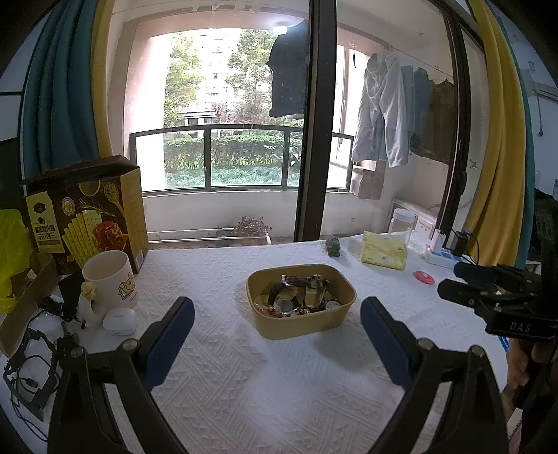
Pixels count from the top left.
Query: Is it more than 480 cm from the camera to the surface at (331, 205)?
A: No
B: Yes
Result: A
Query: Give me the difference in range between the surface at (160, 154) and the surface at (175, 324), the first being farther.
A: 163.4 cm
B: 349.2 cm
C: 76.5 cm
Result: A
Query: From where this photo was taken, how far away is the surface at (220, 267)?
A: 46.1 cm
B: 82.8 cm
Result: A
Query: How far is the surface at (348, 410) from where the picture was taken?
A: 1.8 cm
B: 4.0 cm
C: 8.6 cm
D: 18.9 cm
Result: D
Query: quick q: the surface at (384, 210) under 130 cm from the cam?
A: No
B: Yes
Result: A
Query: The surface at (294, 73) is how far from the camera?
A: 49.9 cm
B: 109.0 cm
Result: B
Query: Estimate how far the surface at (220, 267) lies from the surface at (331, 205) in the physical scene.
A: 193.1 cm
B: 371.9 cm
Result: A
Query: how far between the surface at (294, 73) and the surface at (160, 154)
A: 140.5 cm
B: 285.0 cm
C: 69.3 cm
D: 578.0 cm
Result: A
